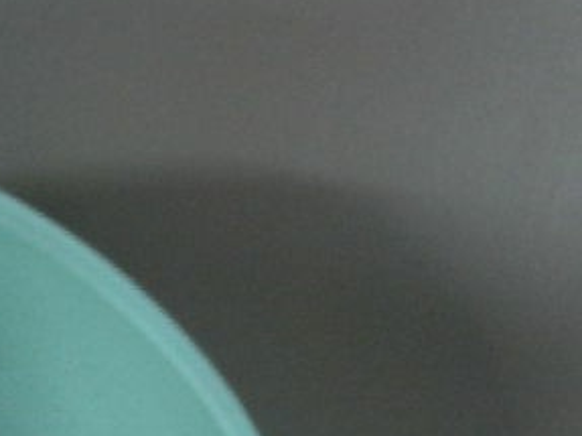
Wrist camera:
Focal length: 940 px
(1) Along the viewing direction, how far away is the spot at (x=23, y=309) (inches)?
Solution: It's roughly 6.5 inches from the lens.
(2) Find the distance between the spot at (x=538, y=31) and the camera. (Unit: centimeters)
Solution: 17.2 centimeters from the camera.
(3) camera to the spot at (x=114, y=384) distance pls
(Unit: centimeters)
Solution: I'd estimate 16.9 centimeters.
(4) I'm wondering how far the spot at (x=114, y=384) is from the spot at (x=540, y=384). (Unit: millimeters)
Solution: Looks like 79 millimeters.
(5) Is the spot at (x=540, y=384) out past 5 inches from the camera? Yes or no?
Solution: yes
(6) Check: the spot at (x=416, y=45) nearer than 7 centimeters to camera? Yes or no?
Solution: no
